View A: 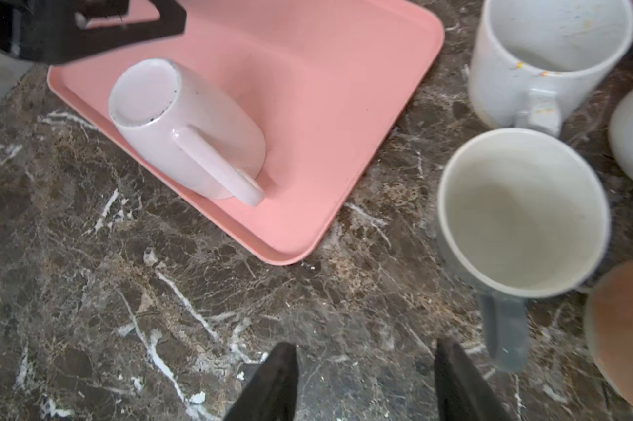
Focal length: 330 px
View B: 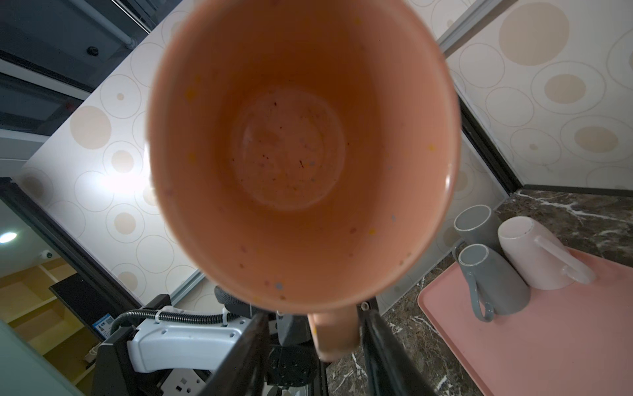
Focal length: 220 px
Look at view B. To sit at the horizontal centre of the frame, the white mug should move left.
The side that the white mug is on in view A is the left.
